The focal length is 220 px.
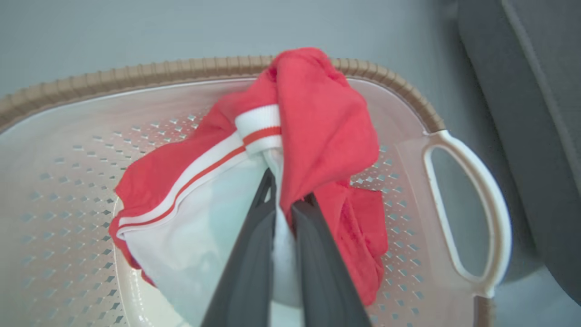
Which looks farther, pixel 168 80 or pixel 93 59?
pixel 93 59

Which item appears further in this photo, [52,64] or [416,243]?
[52,64]

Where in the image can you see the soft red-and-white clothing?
(318, 118)

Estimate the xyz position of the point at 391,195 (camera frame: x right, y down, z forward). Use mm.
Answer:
(83, 31, 179)

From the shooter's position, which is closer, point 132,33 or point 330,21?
point 132,33

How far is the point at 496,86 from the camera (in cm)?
28.5

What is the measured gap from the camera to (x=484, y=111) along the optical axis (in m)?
0.348

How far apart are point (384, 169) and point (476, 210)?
0.988 feet

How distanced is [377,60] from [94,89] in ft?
1.256

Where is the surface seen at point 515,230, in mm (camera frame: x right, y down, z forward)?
(345, 111, 319)

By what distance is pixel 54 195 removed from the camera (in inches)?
6.17

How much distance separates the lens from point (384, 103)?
15.4 cm

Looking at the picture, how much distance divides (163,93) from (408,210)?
188mm

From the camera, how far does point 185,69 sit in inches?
4.72

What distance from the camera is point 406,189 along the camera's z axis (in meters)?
0.167

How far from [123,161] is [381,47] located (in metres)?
0.408

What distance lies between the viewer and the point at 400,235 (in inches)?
6.94

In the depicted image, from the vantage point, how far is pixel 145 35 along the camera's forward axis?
286mm

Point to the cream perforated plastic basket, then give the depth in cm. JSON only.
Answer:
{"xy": [68, 149], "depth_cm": 14.0}
